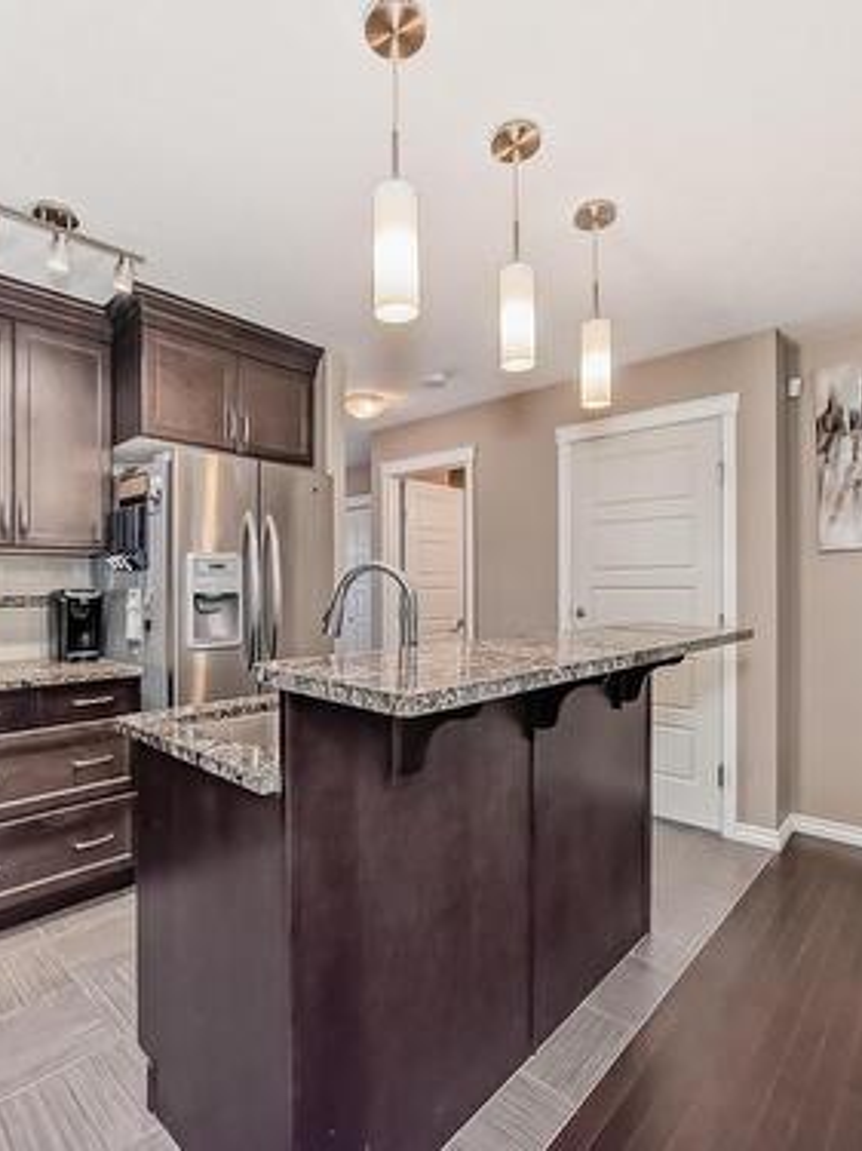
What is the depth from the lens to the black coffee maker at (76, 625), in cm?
302.9
